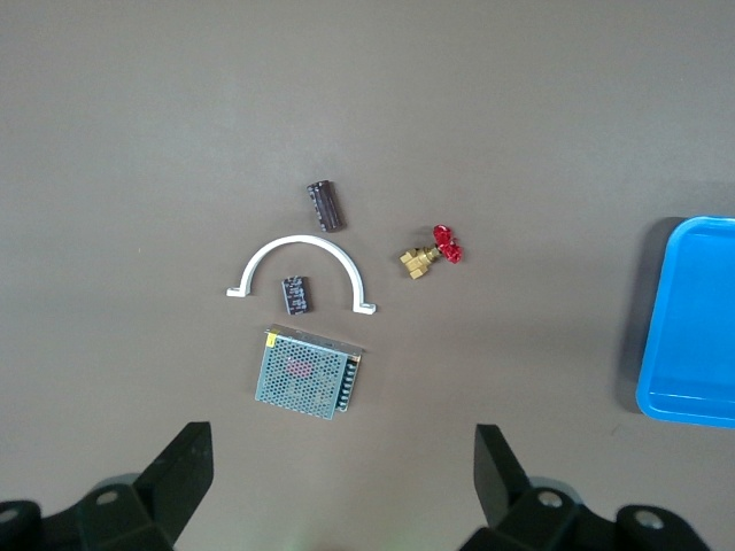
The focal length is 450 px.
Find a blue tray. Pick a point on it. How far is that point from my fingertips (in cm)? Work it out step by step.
Where the fingertips would meet: pixel (343, 448), depth ≈ 16.4 cm
Blue tray: pixel (687, 373), depth ≈ 58.4 cm
Forward = object depth - fingertip depth = 58.4 - 16.4 = 42.0 cm
Right of the fingertips ≈ 42.9 cm
Down from the fingertips ≈ 6.1 cm
Straight-line distance = √(forward² + right² + down²) = √(42.0² + 42.9² + 6.1²) = 60.3 cm
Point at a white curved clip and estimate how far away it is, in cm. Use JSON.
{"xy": [241, 292], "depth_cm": 59.2}
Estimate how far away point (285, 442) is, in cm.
65.2
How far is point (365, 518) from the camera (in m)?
0.663
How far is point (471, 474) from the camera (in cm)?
63.7
